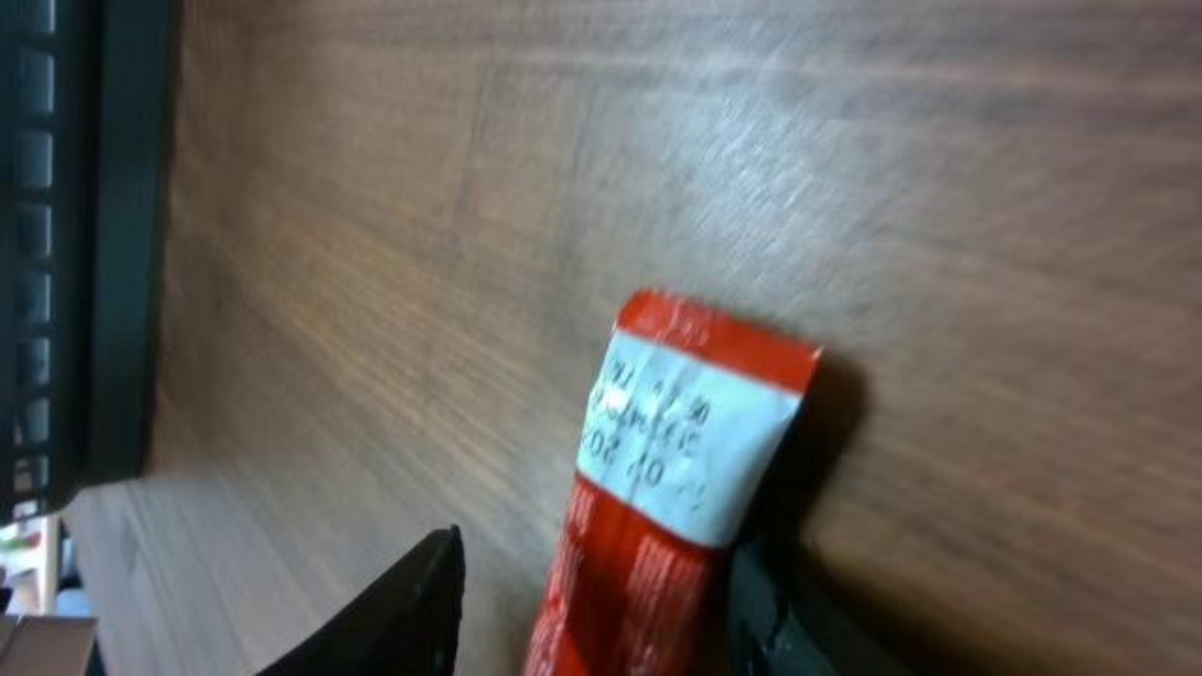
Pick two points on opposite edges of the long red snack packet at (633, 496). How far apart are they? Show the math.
Actual size ≈ 2.8 cm
Edge pixels: (575, 476), (734, 533)
Size in pixels = √((734 - 575)² + (533 - 476)²) = 169 px
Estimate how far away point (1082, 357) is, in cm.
6.8
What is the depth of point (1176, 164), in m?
0.063
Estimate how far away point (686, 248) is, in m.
0.104
